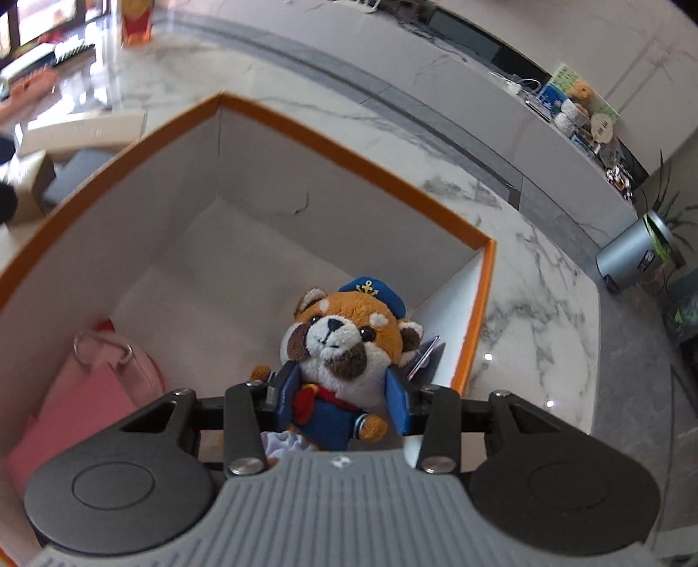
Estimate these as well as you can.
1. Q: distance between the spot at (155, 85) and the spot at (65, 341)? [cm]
38.1
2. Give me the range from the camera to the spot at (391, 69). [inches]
50.5
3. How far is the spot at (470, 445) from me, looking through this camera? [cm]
23.2
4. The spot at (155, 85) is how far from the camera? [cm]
33.3
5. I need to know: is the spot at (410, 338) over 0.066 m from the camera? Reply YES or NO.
YES.
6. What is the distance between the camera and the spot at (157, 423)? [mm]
69
